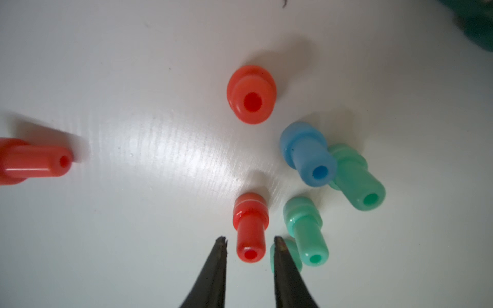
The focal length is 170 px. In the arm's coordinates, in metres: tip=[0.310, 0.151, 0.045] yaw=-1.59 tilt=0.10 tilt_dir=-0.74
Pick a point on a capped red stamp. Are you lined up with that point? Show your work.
Capped red stamp: at (250, 227)
Going straight down, the gripper lands at: (251, 246)
Error right in the picture ≈ 0.001 m
Error up in the picture ≈ 0.004 m
Picture right, in the arm's axes = (cos(yaw), sin(yaw)) = (cos(-1.59), sin(-1.59)) = (-0.019, -1.000)
Picture up, in the arm's axes = (-sin(yaw), cos(yaw)) = (1.000, -0.019)
Move = error right · picture right + error up · picture up = 0.001 · (-0.019, -1.000) + 0.004 · (1.000, -0.019) = (0.004, -0.001) m
New position = tip + move = (0.310, 0.151) + (0.004, -0.001) = (0.314, 0.150) m
Length of the move = √(0.004² + (-0.001)²) = 0.004 m
Lined up (within 0.02 m)? 0.004 < 0.02, so yes
